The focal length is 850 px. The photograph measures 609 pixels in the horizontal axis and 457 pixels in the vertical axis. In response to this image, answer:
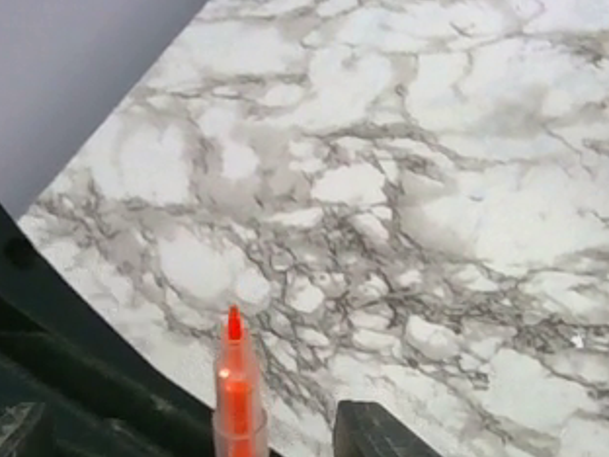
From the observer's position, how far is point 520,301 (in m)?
0.515

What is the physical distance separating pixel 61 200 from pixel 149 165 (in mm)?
83

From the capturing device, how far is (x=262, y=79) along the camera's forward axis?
2.377 ft

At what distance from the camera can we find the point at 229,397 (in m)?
0.144

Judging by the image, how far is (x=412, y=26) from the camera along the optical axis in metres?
0.704

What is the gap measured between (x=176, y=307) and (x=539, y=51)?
1.052 feet

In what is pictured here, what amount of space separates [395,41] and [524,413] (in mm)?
342

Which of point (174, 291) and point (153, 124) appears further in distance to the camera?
point (153, 124)

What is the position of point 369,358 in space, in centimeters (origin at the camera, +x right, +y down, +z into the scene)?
(3.9, 8.0, 52.1)

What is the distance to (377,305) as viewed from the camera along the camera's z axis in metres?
0.543

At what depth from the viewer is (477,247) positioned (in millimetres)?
549

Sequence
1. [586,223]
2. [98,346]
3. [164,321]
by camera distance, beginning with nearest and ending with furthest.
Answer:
[98,346], [586,223], [164,321]

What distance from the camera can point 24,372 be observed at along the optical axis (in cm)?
15.7

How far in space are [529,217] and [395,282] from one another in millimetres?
93

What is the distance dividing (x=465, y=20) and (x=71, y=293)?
1.872 ft

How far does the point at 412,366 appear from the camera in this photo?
508 millimetres

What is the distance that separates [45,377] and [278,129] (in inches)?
20.79

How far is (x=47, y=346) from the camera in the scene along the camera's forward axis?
0.535 feet

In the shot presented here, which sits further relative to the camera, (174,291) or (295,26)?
(295,26)

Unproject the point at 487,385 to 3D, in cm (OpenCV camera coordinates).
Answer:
(10.3, 9.0, 48.6)

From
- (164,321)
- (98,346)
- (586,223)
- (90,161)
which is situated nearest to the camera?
(98,346)

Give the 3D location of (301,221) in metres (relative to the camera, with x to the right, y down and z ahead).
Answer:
(-0.003, -0.004, 0.608)
